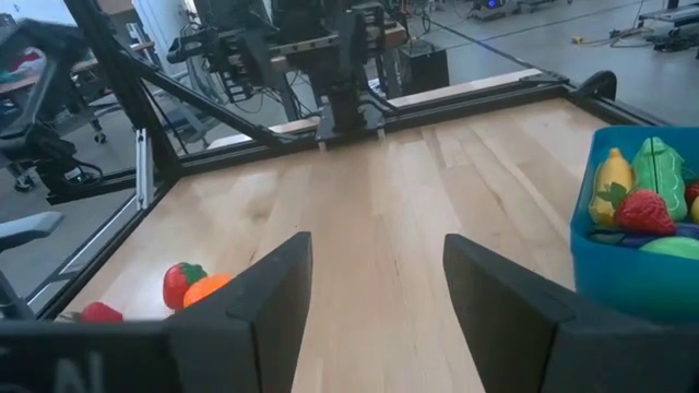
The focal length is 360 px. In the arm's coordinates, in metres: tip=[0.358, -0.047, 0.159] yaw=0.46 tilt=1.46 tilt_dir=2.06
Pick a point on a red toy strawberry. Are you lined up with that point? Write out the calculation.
Red toy strawberry: pixel (641, 216)
Going straight down, the gripper lands: below the image
Error right in the image ≈ 0.190 m
Error up in the image ≈ 0.139 m
Image right, in the arm's axes = (cos(yaw), sin(yaw)) = (cos(0.46), sin(0.46)) = (0.896, 0.444)
Image up, in the arm's axes = (-sin(yaw), cos(yaw)) = (-0.444, 0.896)
Move = error right · image right + error up · image up = 0.190 · (0.896, 0.444) + 0.139 · (-0.444, 0.896) = (0.109, 0.209) m
New position = tip + move = (0.358, -0.047) + (0.109, 0.209) = (0.467, 0.162) m
Distance to move = √(0.109² + 0.209²) = 0.236 m
Lined up (within 0.02 m)? 0.236 ≥ 0.02, so no
